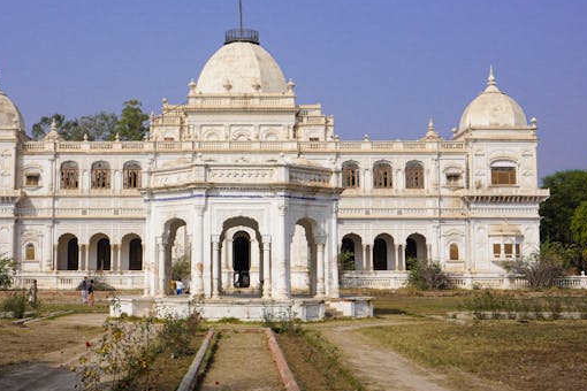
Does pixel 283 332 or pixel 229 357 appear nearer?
pixel 229 357

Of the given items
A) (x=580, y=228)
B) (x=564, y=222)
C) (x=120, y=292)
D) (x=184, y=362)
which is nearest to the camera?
(x=184, y=362)

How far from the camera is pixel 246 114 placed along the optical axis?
5477cm

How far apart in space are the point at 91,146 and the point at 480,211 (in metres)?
28.1

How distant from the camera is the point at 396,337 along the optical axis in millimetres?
21090

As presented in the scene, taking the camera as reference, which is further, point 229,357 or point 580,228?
point 580,228

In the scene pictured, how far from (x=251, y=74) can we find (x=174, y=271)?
20336 millimetres

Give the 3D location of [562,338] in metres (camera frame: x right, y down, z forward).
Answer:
(6.79, 3.63, 20.44)

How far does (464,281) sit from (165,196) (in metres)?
28.5

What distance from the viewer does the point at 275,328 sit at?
72.6ft

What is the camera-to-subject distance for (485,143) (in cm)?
5664

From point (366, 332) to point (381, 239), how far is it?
123 feet

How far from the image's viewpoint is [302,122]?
57.2 meters

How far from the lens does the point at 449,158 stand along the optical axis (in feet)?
188

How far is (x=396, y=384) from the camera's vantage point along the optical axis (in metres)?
13.9

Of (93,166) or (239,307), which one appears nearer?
(239,307)

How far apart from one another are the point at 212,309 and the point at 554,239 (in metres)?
49.8

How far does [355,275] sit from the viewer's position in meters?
47.7

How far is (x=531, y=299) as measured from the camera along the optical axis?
3436 cm

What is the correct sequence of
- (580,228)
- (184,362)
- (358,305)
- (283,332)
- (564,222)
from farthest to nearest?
(564,222)
(580,228)
(358,305)
(283,332)
(184,362)

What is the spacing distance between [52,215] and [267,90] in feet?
58.3

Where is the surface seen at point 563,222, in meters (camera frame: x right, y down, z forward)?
(22.60, 2.25, 67.55)

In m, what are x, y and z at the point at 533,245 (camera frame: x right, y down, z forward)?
(16.60, 3.46, 55.70)
